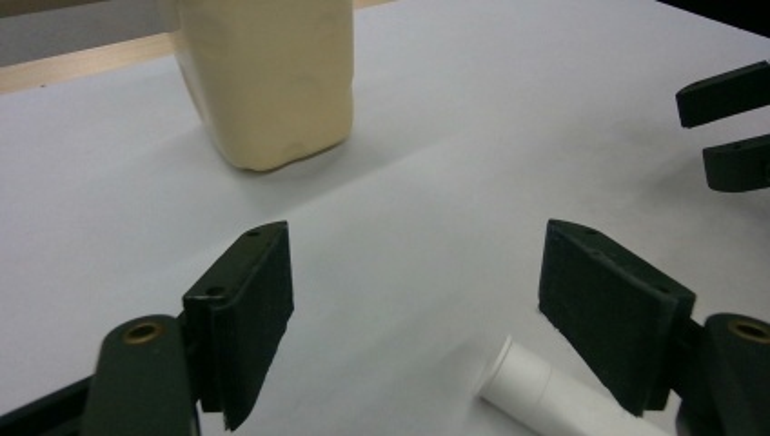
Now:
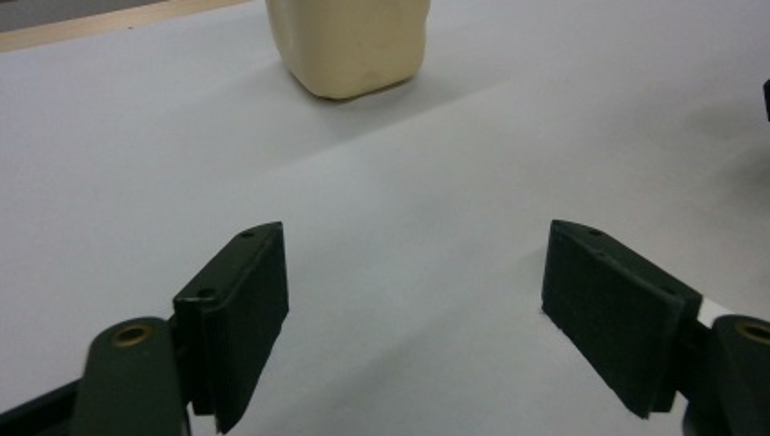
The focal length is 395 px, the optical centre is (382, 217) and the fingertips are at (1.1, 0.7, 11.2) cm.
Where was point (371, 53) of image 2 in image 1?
[292, 126]
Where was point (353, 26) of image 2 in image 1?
[267, 103]
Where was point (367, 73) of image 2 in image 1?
[291, 144]
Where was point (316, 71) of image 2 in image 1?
[236, 145]
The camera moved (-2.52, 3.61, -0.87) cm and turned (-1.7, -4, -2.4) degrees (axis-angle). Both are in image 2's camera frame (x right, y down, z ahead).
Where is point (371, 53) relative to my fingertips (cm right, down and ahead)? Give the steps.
Same point in image 1: (292, 126)
Lens distortion: small
Corrected for the turn = (292, 126) rotated by (1.7, 4, 2.4) degrees = (324, 112)
Disparity in y = 112 - 53 = 59 px
Pixels from centre = 112 - 217 = -105 px
Depth = (focal length * move down - pixels from centre * move ahead) / disparity = (395 * 3.61 - (-105) * (-0.87)) / 59 = (1425.95 - 91.35) / 59 = 1334.6 / 59 = 22.6 cm
Right of the camera = (x - centre x) * depth / focal length = (371 - 382) * 22.6 / 395 = -0.6 cm
Down from the camera = (y - centre y) * depth / focal length = (53 - 217) * 22.6 / 395 = -9.4 cm
From the fingertips = (right, down, depth) - fingertips = (-0.6, -9.4, 22.6) - (1.1, 0.7, 11.2) = (-1.7, -10.1, 11.4) cm
Would closing now pinch that exact spot? no
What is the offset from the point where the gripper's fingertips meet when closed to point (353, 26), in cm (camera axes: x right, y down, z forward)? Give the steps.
Same point in image 1: (267, 103)
Lens distortion: small
Corrected for the turn = (267, 103) rotated by (1.7, 4, 2.4) degrees = (300, 88)
Disparity in y = 88 - 26 = 62 px
Pixels from centre = 88 - 217 = -129 px
Depth = (focal length * move down - pixels from centre * move ahead) / disparity = (395 * 3.61 - (-129) * (-0.87)) / 62 = (1425.95 - 112.23) / 62 = 1313.72 / 62 = 21.2 cm
Right of the camera = (x - centre x) * depth / focal length = (353 - 382) * 21.2 / 395 = -1.6 cm
Down from the camera = (y - centre y) * depth / focal length = (26 - 217) * 21.2 / 395 = -10.3 cm
From the fingertips = (right, down, depth) - fingertips = (-1.6, -10.3, 21.2) - (1.1, 0.7, 11.2) = (-2.7, -11.0, 10.0) cm
Would closing now pinch that exact spot? no
